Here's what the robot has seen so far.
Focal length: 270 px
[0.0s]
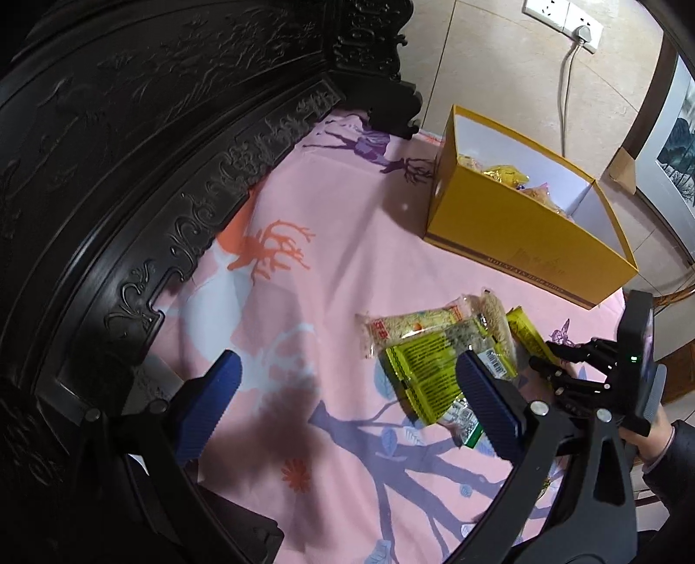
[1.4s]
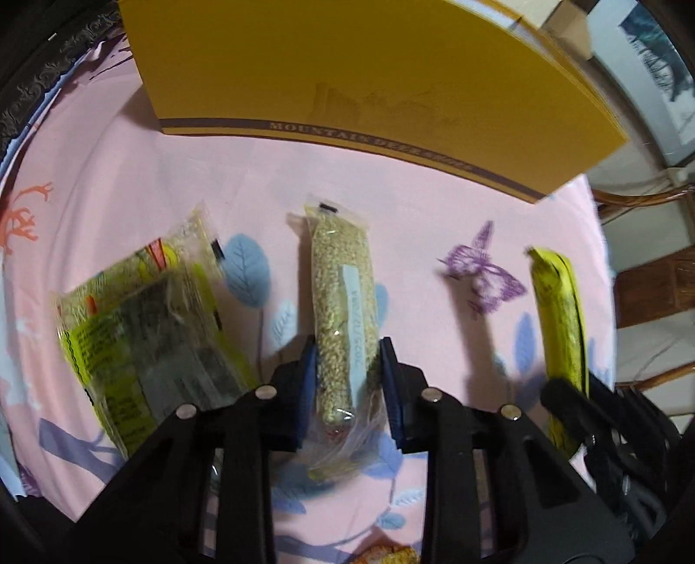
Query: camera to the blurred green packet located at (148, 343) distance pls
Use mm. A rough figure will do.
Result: 88
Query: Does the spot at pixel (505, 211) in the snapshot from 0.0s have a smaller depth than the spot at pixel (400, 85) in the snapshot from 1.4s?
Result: no
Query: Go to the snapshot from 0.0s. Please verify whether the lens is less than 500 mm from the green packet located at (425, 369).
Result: yes
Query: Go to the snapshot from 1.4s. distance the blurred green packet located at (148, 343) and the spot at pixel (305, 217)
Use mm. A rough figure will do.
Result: 108
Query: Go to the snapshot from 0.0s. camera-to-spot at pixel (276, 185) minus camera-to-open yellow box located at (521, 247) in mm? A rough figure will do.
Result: 66
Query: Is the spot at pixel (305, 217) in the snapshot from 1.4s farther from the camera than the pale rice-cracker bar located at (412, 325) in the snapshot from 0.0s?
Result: no
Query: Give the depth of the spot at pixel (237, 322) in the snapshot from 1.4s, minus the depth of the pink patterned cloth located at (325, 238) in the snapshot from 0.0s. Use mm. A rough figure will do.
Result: -189
